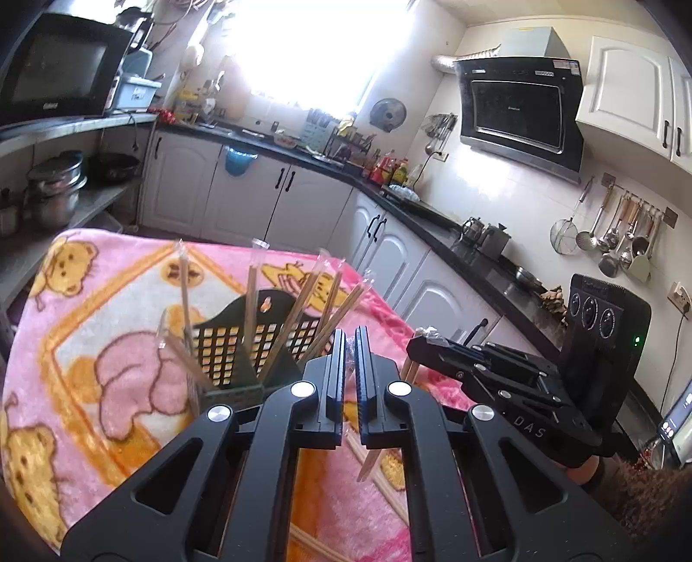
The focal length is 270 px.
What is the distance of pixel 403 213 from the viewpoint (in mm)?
1078

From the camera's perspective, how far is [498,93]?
1.019 metres

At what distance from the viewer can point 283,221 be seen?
1.569 meters

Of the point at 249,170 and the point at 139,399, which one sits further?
the point at 249,170

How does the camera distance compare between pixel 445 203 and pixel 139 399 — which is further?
pixel 445 203

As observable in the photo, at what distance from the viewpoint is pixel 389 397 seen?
75 millimetres

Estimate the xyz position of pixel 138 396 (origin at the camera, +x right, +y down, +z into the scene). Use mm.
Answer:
(-247, 144, 221)

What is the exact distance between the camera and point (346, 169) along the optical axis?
166.5cm

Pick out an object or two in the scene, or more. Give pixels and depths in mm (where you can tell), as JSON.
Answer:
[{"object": "pink bear blanket", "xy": [108, 303]}, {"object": "dark green slotted utensil basket", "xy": [234, 346], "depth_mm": 268}]

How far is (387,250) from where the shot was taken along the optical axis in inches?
46.74

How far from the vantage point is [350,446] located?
30.2cm

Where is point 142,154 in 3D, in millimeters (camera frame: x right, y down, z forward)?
(-1100, -654, 1020)

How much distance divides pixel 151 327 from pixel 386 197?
4.280 feet

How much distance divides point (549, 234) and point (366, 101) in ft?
5.340

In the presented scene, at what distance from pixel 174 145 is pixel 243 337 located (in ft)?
4.592

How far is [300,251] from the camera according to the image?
67.67 inches

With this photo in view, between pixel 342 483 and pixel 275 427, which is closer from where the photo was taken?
pixel 275 427

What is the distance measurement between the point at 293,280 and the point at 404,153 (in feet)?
6.215
